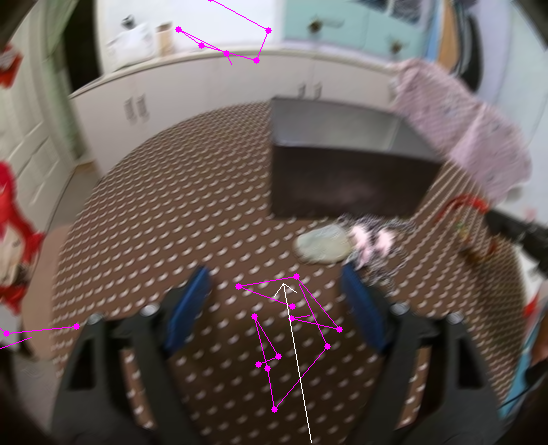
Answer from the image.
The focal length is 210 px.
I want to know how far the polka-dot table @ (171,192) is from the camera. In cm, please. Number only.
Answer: 18.0
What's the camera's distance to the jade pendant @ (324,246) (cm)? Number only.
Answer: 14.2
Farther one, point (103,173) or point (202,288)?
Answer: point (103,173)
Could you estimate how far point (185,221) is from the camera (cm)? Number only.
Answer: 15.9
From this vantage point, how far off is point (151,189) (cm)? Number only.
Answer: 18.1
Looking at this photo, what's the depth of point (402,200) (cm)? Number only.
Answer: 15.4
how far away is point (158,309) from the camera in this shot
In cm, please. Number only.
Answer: 6.8
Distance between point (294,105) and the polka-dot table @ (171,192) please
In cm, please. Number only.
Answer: 14.0
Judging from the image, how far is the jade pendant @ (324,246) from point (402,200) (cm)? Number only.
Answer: 8.1
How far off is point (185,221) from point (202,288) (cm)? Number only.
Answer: 7.4
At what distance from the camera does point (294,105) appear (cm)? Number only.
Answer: 18.1
